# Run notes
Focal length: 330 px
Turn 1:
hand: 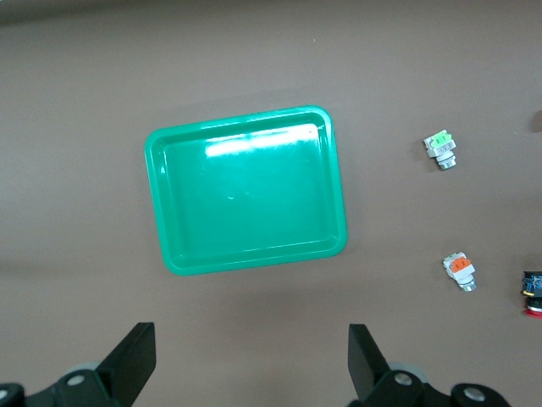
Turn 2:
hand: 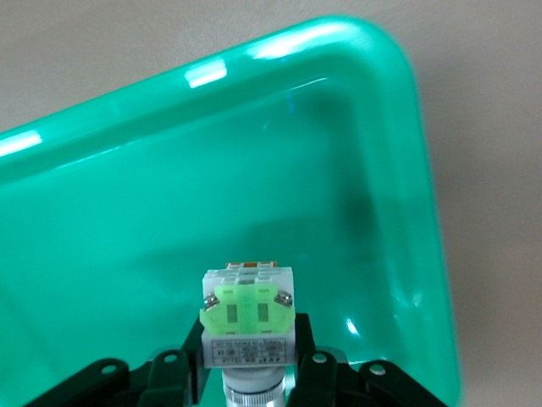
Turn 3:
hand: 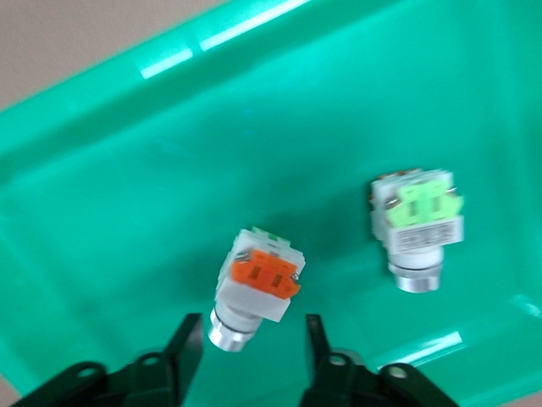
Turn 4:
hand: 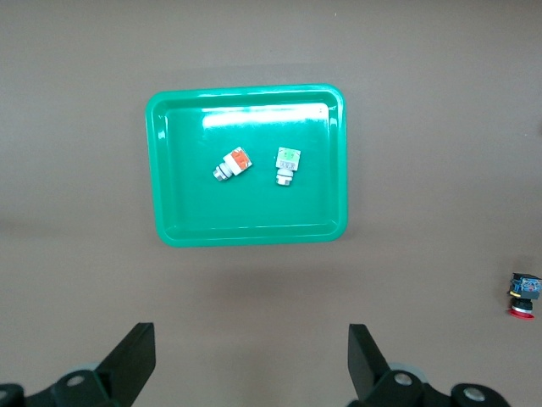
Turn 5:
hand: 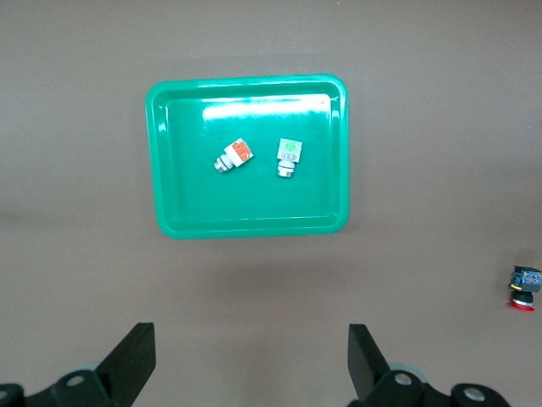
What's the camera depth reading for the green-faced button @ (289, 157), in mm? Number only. 543
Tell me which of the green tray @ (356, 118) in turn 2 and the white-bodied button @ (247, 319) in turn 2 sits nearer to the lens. white-bodied button
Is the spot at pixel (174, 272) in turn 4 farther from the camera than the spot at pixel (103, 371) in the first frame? yes
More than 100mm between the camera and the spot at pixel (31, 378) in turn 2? yes
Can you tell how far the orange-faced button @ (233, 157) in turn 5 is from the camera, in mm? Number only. 543
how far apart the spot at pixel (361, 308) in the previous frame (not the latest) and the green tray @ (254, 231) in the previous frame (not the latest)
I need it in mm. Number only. 247
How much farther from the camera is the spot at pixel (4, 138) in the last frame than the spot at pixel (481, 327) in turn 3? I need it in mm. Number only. 359
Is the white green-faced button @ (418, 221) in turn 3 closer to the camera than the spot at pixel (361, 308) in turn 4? yes
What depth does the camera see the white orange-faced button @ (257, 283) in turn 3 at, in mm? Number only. 156
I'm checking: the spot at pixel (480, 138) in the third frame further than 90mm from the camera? yes
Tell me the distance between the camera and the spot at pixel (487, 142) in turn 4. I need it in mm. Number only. 565
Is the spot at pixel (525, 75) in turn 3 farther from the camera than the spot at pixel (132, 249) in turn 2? no
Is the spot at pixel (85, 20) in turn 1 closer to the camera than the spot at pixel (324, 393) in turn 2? no
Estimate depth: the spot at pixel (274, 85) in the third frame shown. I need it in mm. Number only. 160
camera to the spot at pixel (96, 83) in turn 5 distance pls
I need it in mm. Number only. 557
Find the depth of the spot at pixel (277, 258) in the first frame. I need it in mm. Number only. 577
